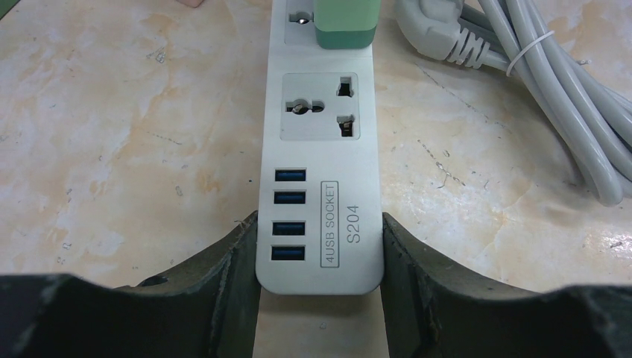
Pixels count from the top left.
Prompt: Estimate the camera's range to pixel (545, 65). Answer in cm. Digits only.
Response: 14.0

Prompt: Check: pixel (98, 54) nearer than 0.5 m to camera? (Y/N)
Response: Y.

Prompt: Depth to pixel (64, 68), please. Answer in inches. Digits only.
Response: 7.5

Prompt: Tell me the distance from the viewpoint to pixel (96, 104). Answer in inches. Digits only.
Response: 7.1

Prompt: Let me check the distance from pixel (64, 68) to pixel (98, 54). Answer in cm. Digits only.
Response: 2.1

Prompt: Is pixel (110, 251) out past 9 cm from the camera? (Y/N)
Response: Y.

